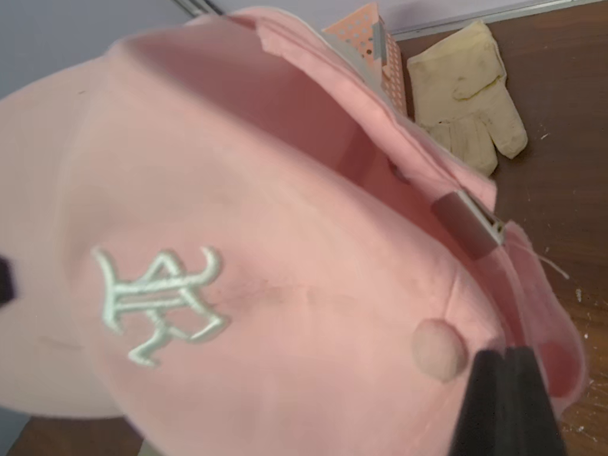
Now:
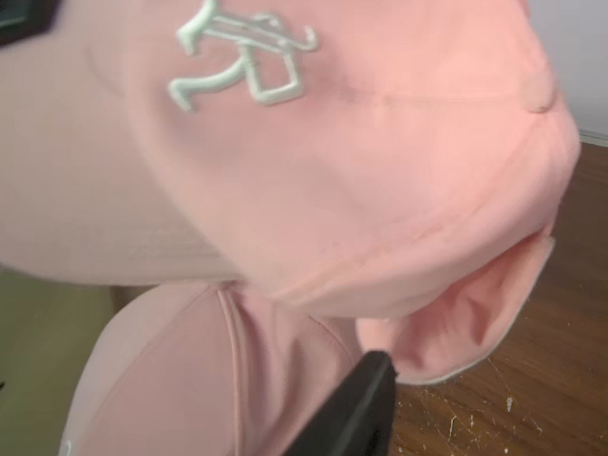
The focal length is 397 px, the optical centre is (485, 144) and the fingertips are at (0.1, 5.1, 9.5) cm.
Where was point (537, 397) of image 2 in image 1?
[604, 281]
